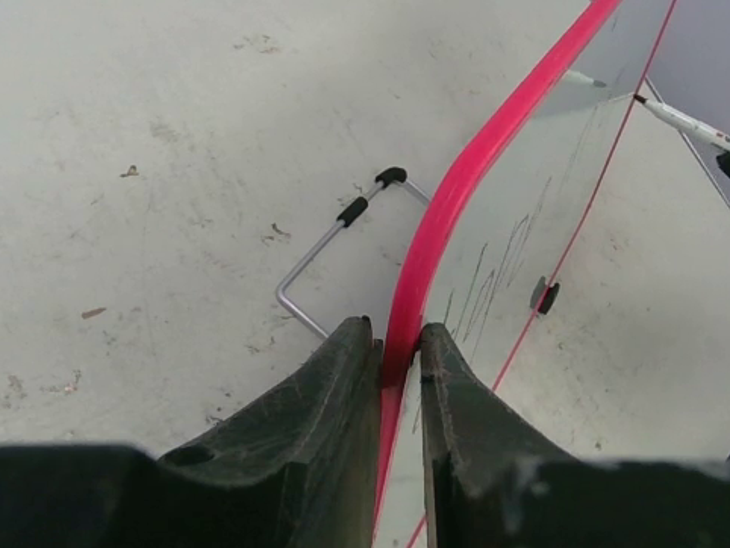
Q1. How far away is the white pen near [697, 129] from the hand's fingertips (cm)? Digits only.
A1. 27.5

